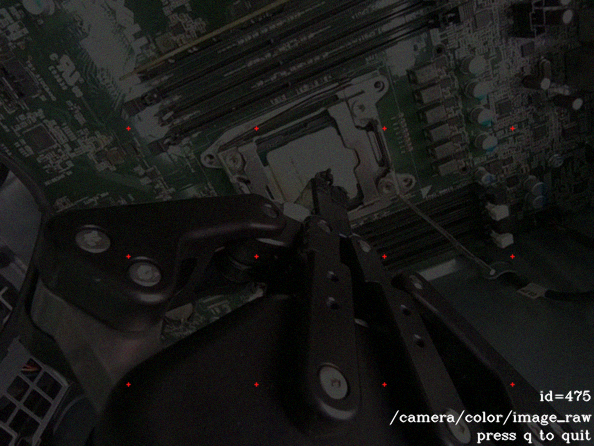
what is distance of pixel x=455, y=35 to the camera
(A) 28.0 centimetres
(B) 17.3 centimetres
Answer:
(B) 17.3 centimetres
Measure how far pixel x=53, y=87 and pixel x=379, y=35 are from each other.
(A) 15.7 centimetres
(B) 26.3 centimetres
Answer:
(A) 15.7 centimetres
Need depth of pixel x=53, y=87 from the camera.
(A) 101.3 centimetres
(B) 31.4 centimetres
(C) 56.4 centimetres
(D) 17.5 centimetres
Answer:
(D) 17.5 centimetres
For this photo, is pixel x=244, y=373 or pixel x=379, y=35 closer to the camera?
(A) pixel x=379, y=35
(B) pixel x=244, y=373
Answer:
(B) pixel x=244, y=373
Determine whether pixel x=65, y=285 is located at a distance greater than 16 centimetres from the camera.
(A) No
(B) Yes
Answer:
(A) No
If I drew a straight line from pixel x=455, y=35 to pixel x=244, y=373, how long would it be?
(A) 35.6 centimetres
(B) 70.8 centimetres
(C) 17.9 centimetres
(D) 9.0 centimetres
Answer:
(C) 17.9 centimetres
